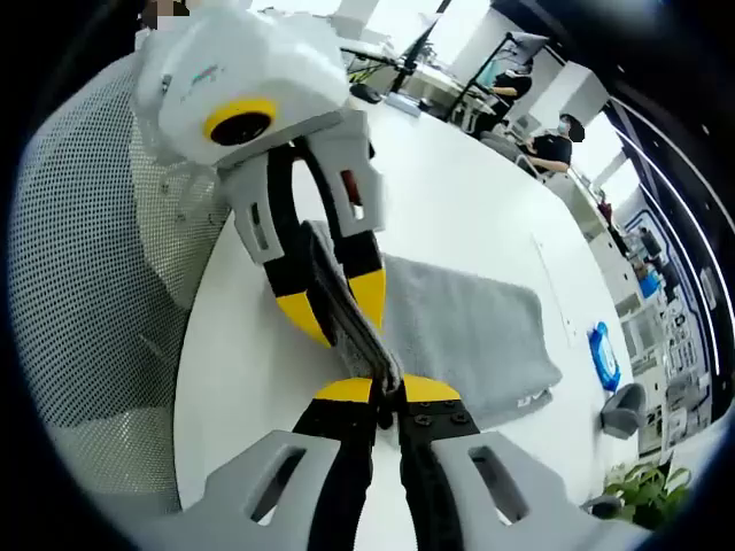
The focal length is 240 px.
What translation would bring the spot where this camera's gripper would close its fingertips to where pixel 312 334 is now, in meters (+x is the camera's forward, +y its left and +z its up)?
(0.021, 0.056, 0.011)

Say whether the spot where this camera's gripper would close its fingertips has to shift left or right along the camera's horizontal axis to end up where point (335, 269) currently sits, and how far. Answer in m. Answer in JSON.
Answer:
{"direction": "left", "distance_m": 0.039}

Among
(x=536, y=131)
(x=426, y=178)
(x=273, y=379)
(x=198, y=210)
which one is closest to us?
(x=273, y=379)

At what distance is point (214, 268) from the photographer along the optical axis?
0.188 metres

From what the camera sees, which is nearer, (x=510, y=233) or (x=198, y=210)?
(x=198, y=210)

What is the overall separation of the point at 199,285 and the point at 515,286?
41.5 centimetres

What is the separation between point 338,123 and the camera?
10.2 centimetres

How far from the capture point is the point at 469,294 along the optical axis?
0.964 ft

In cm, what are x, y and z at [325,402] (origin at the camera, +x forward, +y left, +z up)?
(7.9, 2.1, -5.1)

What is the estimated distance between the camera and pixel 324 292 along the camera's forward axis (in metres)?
0.145

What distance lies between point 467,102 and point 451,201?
6.720ft

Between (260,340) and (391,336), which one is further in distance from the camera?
(391,336)

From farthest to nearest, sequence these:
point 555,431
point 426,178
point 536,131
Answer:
point 536,131 → point 426,178 → point 555,431

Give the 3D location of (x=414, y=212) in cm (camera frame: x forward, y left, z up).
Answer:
(34.0, -4.7, 7.8)

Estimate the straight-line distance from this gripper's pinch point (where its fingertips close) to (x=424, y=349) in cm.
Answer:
10.8

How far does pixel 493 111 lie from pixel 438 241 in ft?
7.660

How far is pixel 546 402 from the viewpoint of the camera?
24.5 centimetres

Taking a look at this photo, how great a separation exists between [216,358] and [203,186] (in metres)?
0.171

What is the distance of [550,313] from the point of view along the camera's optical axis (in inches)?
14.20

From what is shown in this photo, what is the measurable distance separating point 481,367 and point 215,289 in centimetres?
28.5

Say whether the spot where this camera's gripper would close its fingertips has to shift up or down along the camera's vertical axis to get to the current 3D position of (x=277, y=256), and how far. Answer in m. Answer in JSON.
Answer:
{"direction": "up", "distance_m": 0.061}

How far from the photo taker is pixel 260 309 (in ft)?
0.620

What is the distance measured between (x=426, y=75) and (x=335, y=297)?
88.51 inches

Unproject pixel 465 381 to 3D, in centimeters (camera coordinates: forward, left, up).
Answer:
(22.4, -8.9, -12.1)

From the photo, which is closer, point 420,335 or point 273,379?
point 273,379

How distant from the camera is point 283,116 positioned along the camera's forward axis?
2.68 inches

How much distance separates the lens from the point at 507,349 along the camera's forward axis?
27.0 centimetres
